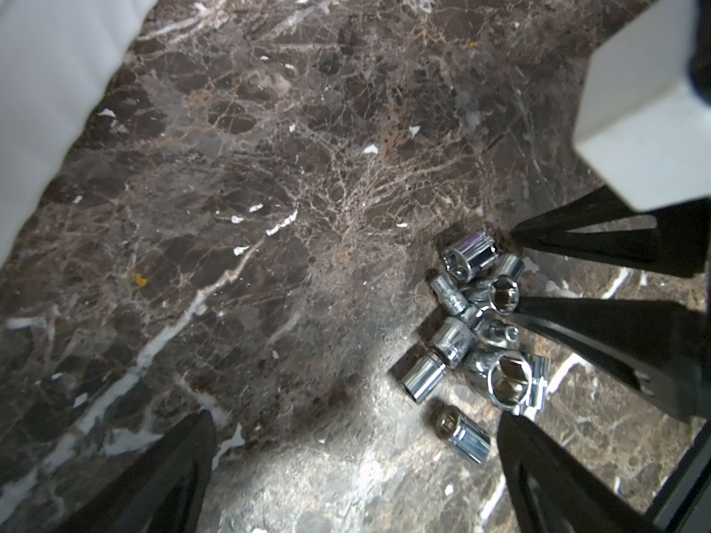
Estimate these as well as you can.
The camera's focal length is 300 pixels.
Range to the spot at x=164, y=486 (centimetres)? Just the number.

7.3

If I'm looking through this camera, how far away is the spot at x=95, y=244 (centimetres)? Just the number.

11.8

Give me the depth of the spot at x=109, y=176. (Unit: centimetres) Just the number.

12.1

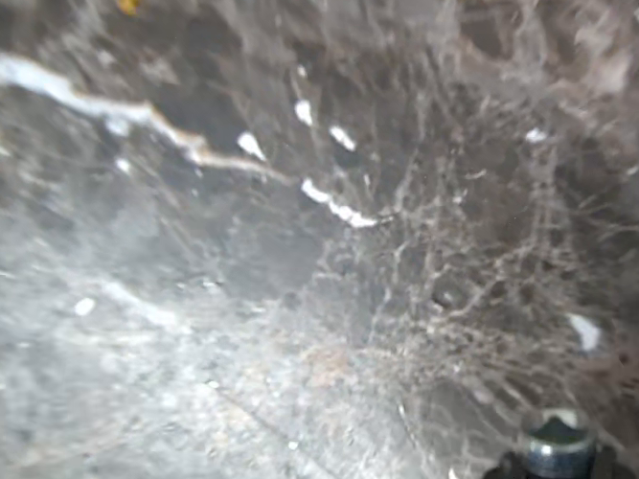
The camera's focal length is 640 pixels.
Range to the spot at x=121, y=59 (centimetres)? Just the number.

15.6

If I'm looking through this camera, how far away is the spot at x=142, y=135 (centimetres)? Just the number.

15.6

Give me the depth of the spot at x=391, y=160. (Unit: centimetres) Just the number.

14.1

